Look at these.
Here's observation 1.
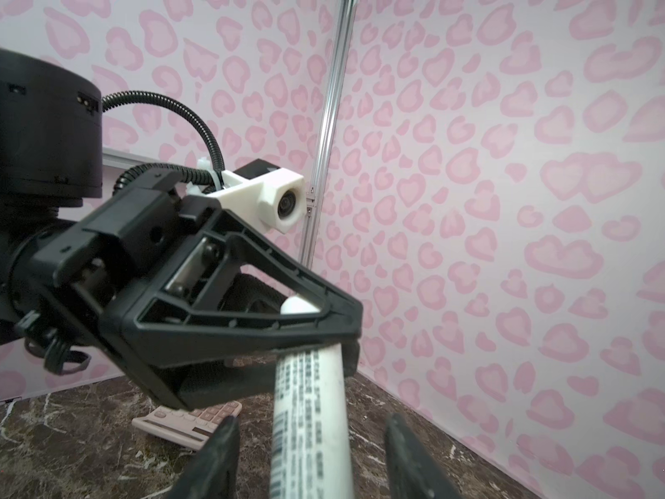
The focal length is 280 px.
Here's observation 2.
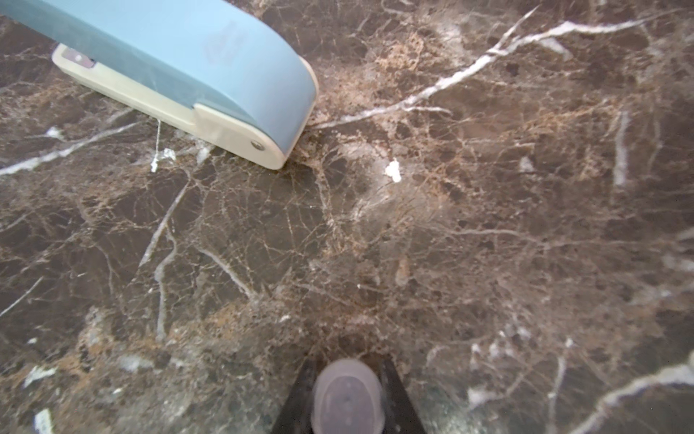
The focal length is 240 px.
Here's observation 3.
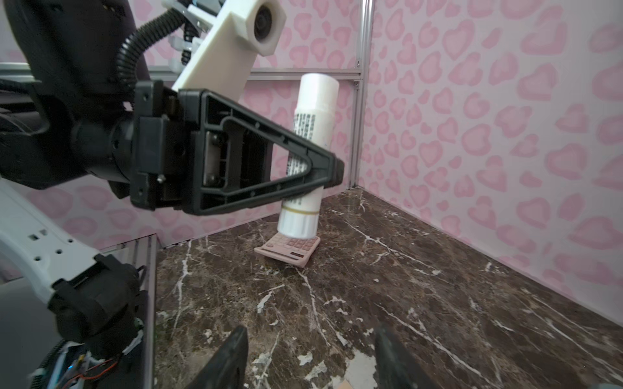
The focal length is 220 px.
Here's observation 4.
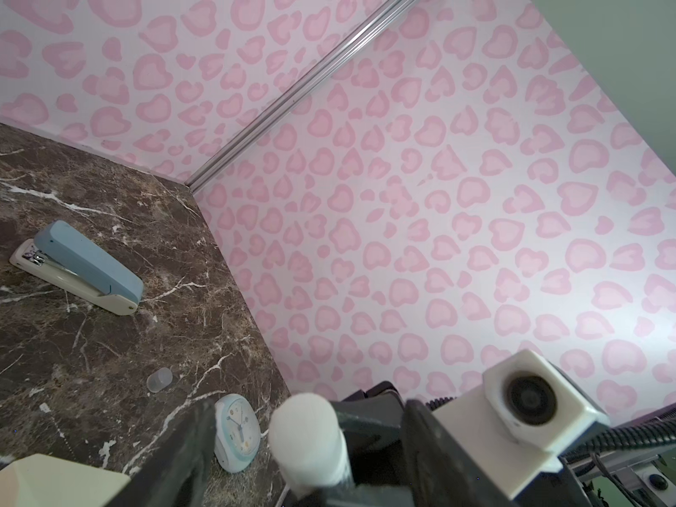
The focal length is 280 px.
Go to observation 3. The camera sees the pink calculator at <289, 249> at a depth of five hundred twenty-eight millimetres.
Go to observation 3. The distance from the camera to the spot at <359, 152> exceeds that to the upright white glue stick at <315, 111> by seven hundred sixty-six millimetres.
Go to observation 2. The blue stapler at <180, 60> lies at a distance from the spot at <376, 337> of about one hundred twenty-six millimetres.
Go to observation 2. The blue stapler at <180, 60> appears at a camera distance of eighty-four millimetres.
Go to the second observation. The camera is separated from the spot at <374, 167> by one hundred twenty-seven millimetres.
